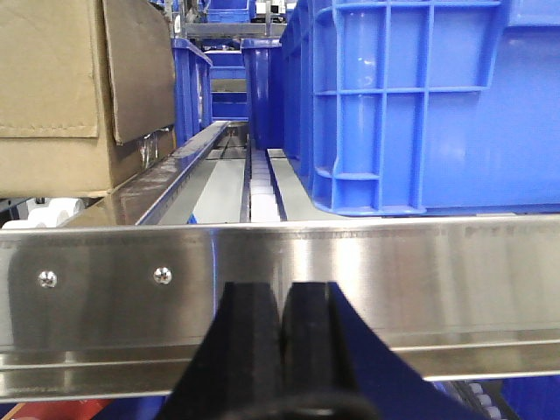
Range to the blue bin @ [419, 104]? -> 27.4 cm or so.
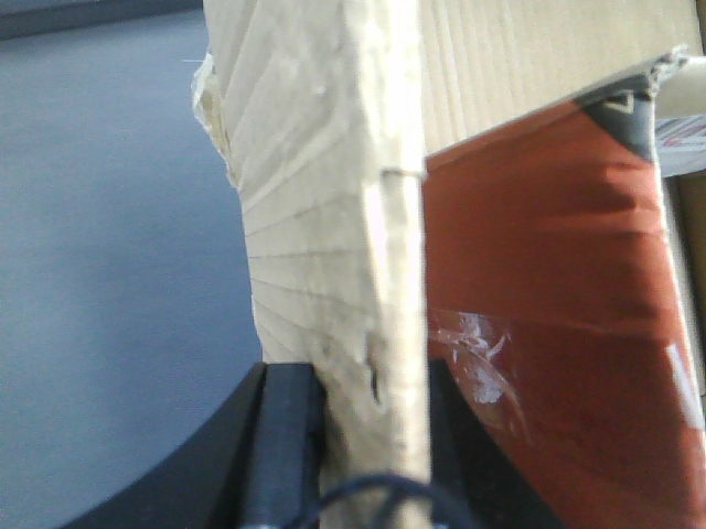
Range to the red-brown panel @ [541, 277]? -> 13.2 cm or so.
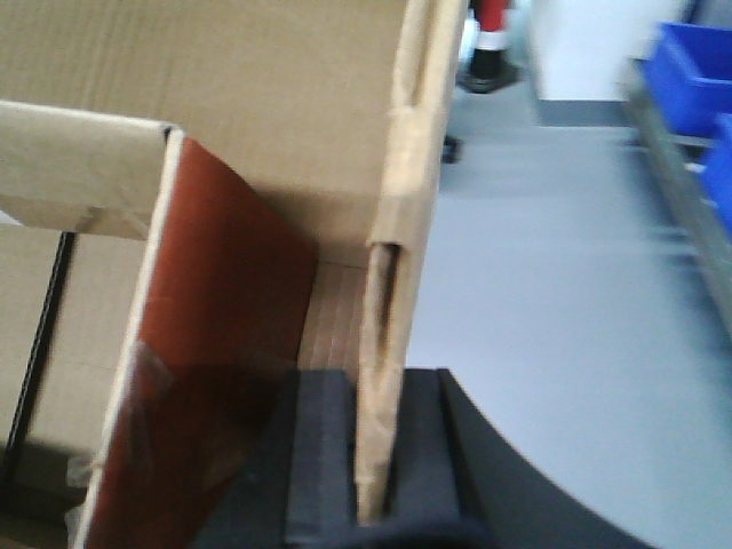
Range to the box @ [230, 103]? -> 28.6 cm or so.
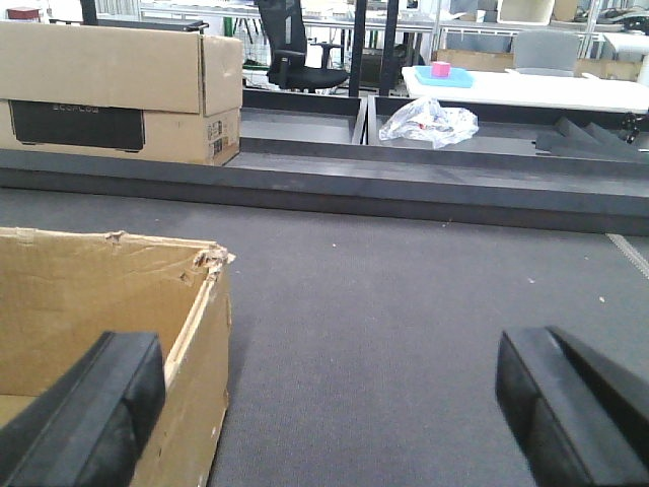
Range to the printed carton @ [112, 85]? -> 86.0 cm or so.
